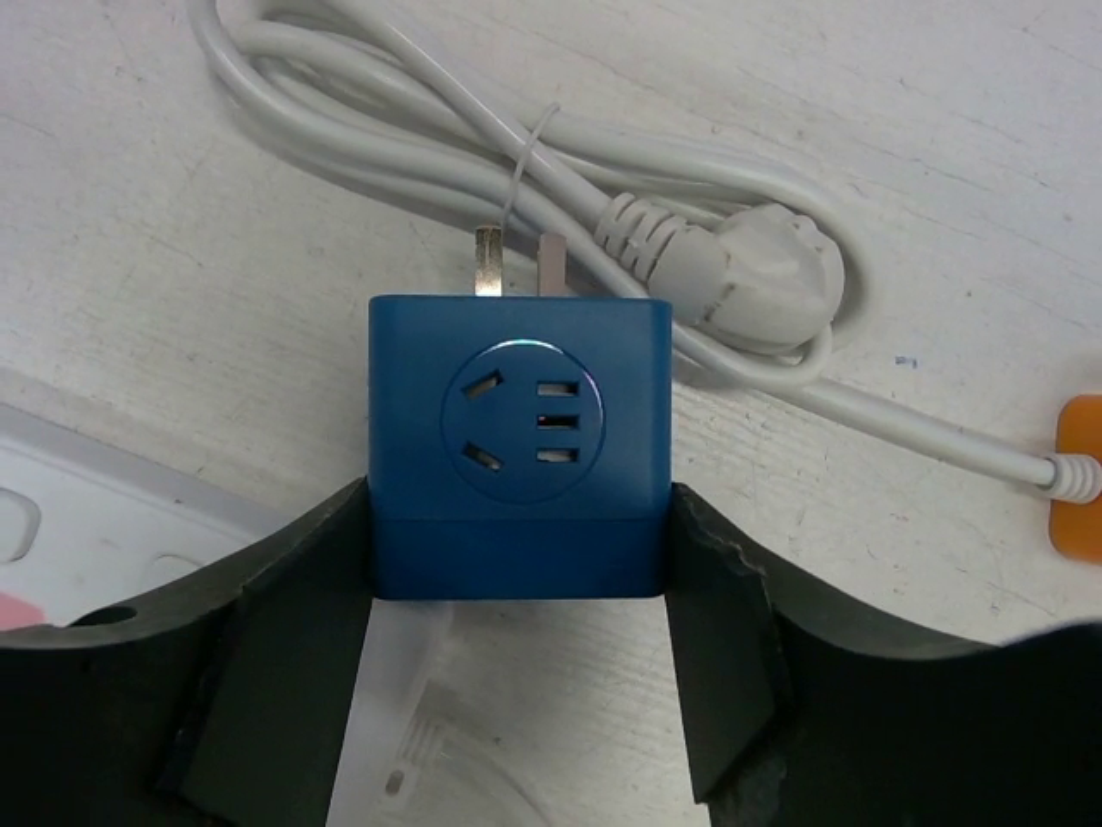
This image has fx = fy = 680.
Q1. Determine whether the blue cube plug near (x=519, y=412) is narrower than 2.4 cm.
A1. No

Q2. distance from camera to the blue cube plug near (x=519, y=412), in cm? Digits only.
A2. 12.7

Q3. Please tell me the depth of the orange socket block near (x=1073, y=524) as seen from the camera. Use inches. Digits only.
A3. 7.5

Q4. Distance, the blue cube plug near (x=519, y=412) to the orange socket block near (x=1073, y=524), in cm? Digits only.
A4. 17.0

